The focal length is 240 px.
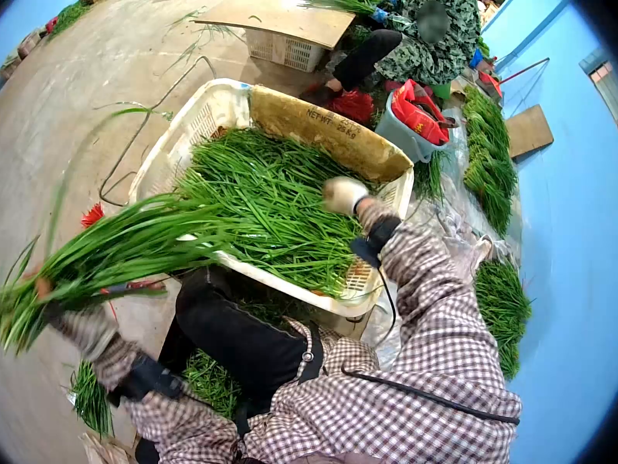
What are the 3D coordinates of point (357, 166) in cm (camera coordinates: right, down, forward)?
(16.0, -21.2, 73.8)

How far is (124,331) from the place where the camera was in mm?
454

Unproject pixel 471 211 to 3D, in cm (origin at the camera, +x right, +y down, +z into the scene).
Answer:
(91.3, -11.5, 109.9)

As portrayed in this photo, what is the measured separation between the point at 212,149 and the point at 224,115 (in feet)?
0.498

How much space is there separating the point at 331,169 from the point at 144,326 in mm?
735

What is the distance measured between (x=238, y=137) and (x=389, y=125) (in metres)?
0.576

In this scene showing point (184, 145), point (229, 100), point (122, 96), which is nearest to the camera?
point (184, 145)

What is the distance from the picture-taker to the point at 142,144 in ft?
2.733

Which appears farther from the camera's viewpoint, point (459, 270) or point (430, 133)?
point (459, 270)

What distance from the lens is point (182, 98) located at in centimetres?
96.6

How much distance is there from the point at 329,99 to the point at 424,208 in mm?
692

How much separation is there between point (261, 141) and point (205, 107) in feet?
0.741

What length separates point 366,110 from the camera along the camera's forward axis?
1020 millimetres

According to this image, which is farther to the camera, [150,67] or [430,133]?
[150,67]

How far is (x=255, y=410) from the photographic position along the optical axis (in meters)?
0.364

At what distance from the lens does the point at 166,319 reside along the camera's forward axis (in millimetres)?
486

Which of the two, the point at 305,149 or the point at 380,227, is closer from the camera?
the point at 380,227

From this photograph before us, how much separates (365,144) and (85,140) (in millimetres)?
1423

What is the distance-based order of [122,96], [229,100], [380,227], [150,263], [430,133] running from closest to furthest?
[150,263]
[380,227]
[229,100]
[430,133]
[122,96]

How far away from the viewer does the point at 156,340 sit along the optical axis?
47.0cm

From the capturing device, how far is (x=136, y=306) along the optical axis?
474 mm

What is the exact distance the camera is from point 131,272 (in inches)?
8.69

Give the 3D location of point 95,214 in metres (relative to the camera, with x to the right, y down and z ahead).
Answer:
(-0.592, -0.052, 0.456)
